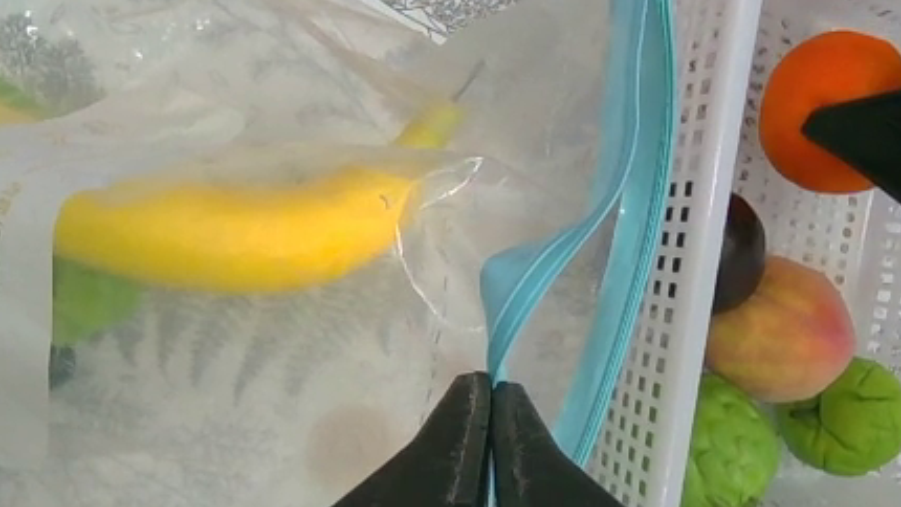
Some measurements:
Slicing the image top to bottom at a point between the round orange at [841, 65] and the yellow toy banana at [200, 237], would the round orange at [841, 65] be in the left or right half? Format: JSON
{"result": "right"}
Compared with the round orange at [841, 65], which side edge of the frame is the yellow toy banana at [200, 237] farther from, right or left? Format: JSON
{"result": "right"}
